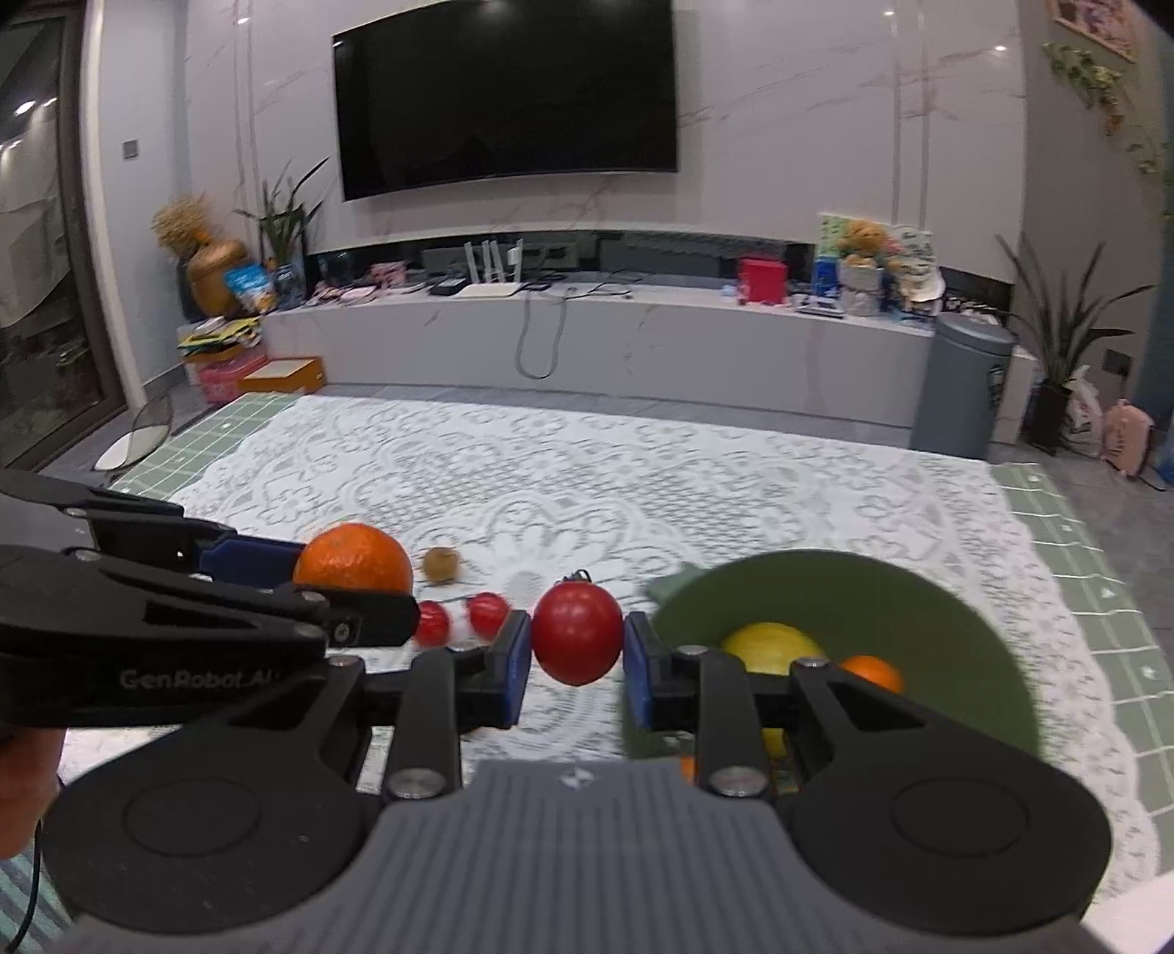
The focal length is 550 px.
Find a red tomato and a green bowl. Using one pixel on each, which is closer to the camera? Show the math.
Red tomato: at (577, 635), depth ~ 13.7 cm
Green bowl: at (916, 609), depth ~ 25.1 cm
Comparison: 13.7 < 25.1
Closer: red tomato
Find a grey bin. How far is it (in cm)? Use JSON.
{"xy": [962, 382], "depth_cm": 116.5}
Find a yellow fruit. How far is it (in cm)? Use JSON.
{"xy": [771, 646], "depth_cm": 24.8}
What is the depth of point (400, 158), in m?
1.590
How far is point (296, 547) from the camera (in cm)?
18.7
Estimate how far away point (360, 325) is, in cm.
179.9
